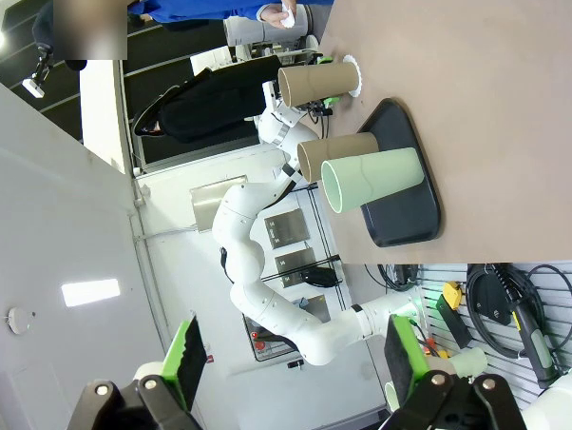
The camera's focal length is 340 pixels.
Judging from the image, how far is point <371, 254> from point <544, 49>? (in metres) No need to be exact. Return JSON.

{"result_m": 0.73}

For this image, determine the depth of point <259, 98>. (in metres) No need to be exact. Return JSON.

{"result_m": 2.51}

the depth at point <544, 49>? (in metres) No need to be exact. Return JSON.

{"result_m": 0.24}

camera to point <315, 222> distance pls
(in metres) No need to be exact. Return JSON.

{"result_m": 4.33}

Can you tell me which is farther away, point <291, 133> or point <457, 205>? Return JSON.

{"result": "point <291, 133>"}

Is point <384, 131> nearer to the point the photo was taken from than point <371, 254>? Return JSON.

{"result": true}

